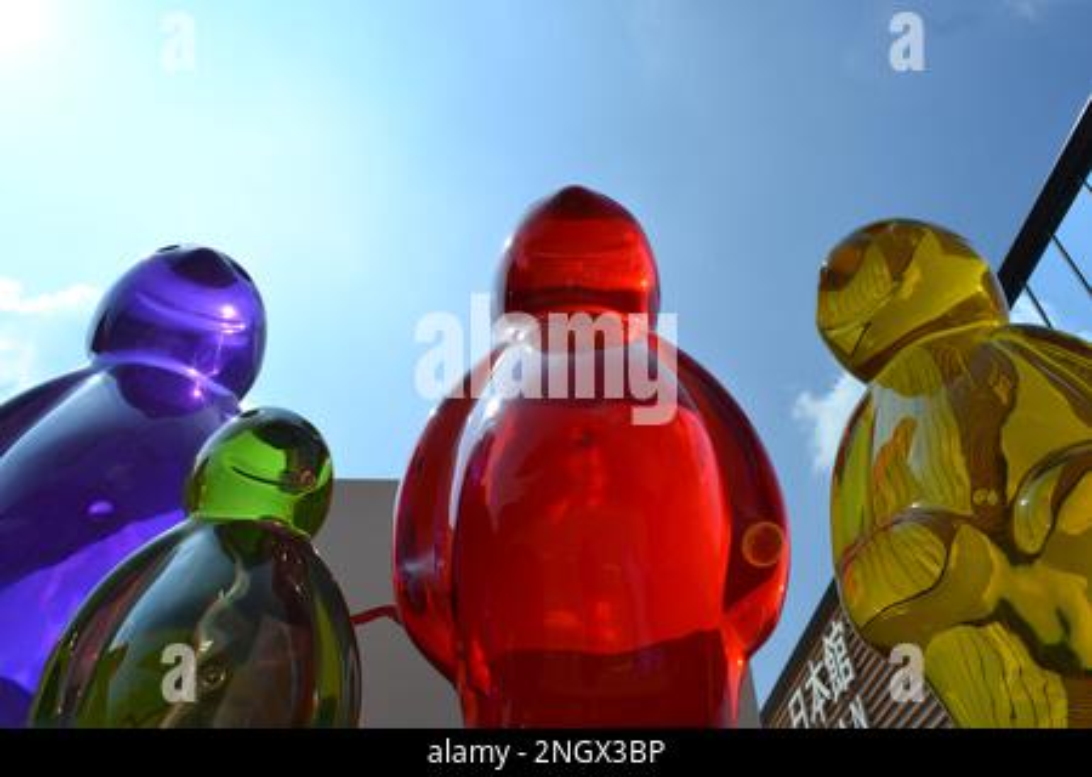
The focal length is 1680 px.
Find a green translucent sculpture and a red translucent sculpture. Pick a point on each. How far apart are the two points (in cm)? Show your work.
Green translucent sculpture: at (219, 603), depth ≈ 405.8 cm
Red translucent sculpture: at (588, 503), depth ≈ 403.3 cm
Offset in the image plane ≈ 92.3 cm
Depth offset = 405.8 - 403.3 = 2.5 cm
Total distance = √(offset in the image plane² + depth offset²) = √(92.3² + 2.5²) = 92.3 cm
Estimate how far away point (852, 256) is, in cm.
467.1
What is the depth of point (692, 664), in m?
3.962
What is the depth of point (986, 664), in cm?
403.1
